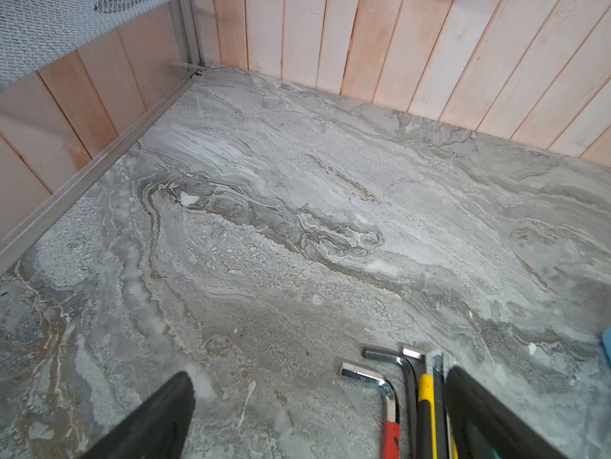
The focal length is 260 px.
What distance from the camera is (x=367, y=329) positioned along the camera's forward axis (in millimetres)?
236

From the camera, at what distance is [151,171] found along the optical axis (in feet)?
1.053

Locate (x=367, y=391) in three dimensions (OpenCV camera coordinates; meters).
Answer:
(0.051, 0.125, 0.206)

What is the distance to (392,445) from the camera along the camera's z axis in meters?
0.180

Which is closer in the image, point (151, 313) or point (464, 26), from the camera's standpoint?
point (151, 313)

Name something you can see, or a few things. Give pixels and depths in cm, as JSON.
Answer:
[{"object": "marble table", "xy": [277, 198], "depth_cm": 31.7}]

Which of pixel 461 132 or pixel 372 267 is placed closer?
pixel 372 267

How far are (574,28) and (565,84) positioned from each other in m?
0.078

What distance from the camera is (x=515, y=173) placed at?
405 millimetres

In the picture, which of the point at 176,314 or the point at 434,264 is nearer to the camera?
the point at 176,314

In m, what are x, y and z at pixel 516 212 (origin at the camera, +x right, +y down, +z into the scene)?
(0.303, -0.022, 0.352)

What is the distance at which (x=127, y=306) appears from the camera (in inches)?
8.97

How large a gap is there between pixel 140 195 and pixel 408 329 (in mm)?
314

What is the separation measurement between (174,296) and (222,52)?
1.545ft

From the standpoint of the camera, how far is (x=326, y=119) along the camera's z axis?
427mm

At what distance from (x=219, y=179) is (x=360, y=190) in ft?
0.595

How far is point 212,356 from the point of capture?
8.33 inches

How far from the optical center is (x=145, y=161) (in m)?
0.330
